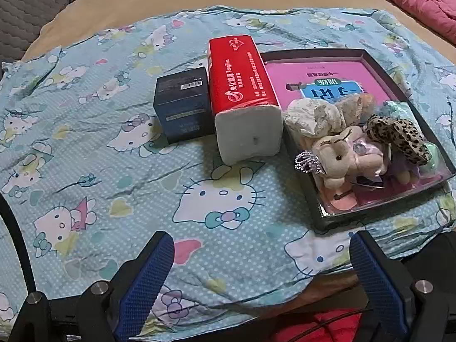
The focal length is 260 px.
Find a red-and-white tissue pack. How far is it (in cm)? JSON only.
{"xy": [244, 103], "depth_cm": 26.7}
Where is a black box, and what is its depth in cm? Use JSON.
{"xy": [181, 103], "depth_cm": 30.8}
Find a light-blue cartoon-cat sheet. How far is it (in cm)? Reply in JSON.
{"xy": [67, 137], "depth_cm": 33.7}
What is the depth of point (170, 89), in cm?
31.8
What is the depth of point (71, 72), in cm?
44.4
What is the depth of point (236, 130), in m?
0.282
